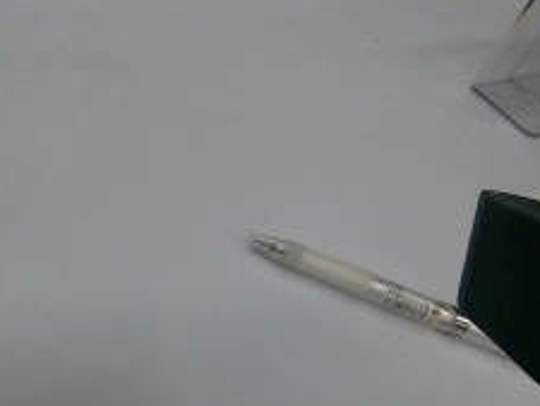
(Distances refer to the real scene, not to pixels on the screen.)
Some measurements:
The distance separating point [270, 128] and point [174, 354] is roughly 6.1in.
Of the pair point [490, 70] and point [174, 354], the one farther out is point [490, 70].
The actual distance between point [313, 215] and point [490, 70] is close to 8.7in.
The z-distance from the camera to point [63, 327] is 7.2in.
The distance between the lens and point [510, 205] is 3.7in.
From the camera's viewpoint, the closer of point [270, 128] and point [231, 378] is point [231, 378].
